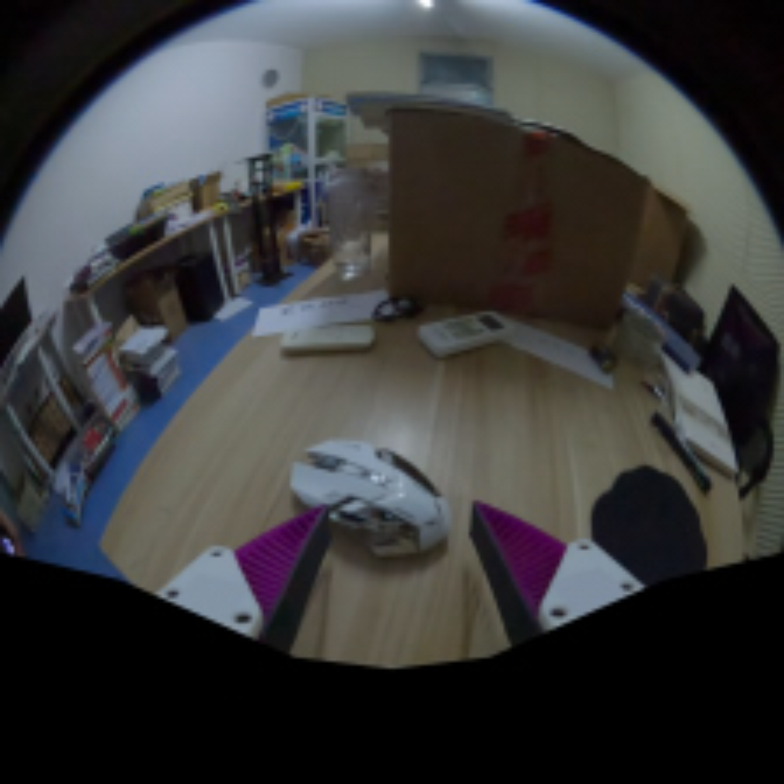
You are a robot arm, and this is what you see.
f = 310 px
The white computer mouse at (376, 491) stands 0.040 m high.
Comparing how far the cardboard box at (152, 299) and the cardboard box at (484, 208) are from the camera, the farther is the cardboard box at (152, 299).
